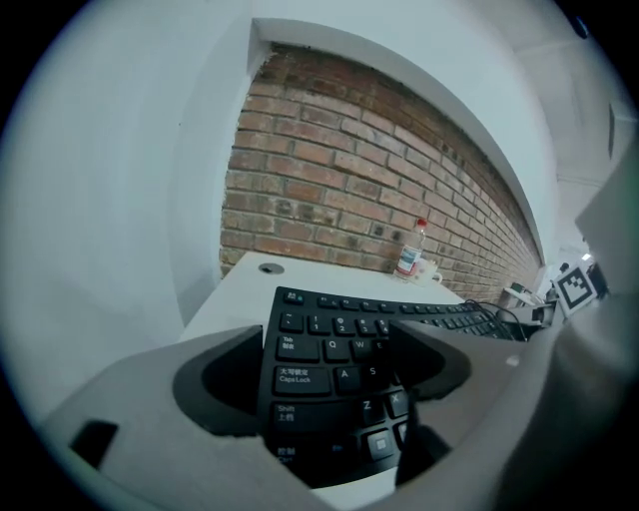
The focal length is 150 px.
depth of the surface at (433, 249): 56.2 cm
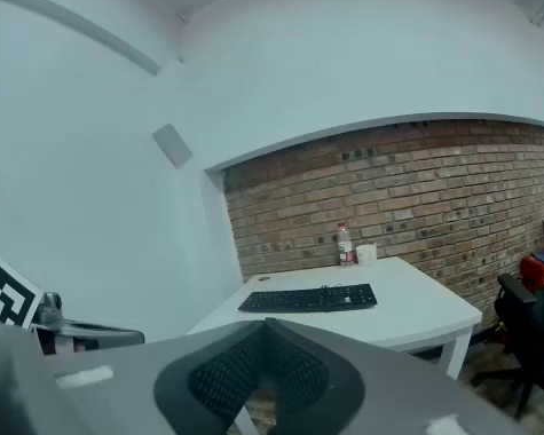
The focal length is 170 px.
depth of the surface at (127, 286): 50.2 cm
